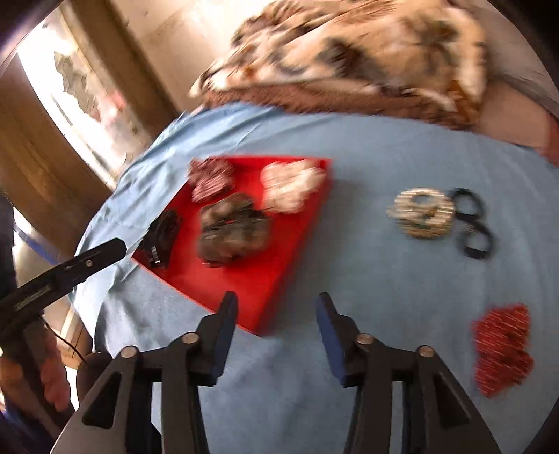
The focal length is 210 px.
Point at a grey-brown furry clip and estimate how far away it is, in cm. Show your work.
Position in the image: (234, 232)
Endpoints: (196, 243), (264, 214)
Span in the image = sqrt((264 - 196)**2 + (243 - 214)**2) = 74 px
Real span ~ 8.1 cm
Depth = focal length * real span / span in the image = 210 * 8.1 / 74 = 23.0 cm
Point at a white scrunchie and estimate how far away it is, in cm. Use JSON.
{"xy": [291, 187], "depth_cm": 25.2}
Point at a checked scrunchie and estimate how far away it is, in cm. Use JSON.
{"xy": [209, 178], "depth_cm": 33.5}
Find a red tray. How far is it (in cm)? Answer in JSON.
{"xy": [252, 282], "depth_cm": 23.7}
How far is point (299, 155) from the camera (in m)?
0.351
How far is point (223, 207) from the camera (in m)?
0.253
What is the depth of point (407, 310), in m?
0.171
